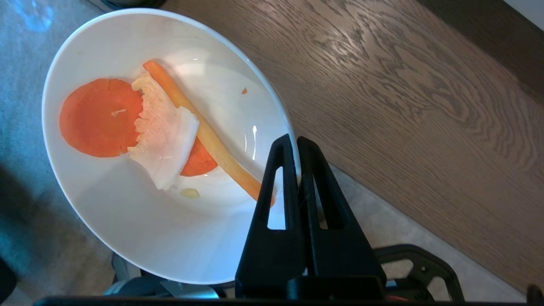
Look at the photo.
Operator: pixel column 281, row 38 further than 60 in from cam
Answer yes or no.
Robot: no
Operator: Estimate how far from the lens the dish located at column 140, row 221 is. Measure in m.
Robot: ~0.154 m
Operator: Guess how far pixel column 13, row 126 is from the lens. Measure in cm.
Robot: ~81.7 cm
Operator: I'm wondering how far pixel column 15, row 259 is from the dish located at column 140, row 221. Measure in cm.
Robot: ~124.5 cm
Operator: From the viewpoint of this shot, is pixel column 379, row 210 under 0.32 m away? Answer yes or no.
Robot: no
